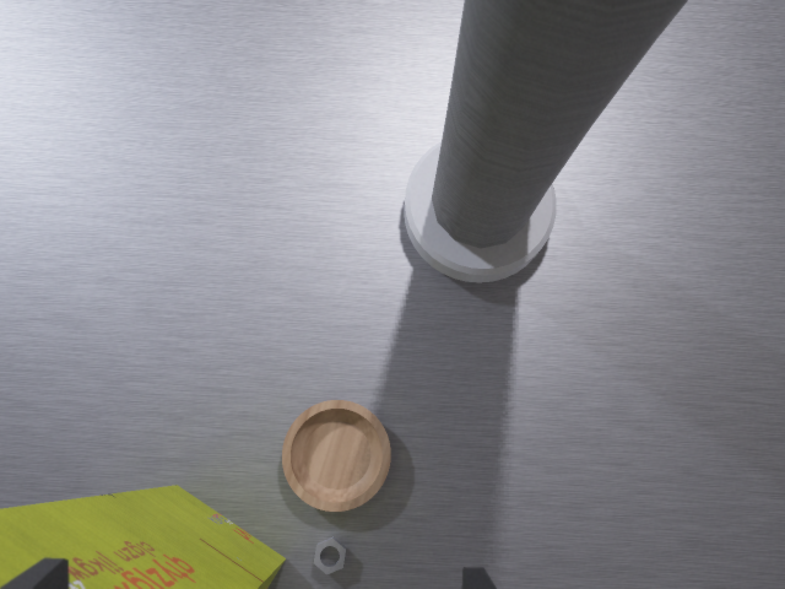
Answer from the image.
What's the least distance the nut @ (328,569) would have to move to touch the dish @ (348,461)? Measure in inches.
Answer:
approx. 0.6 inches
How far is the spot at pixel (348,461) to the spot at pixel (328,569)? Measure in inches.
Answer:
approx. 2.2 inches
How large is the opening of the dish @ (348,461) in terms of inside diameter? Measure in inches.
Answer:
approx. 2.0 inches
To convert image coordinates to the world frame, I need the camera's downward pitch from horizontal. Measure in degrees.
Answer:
approx. 77°
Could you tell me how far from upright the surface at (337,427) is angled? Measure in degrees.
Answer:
approx. 89°
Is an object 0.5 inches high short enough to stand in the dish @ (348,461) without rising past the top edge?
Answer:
no
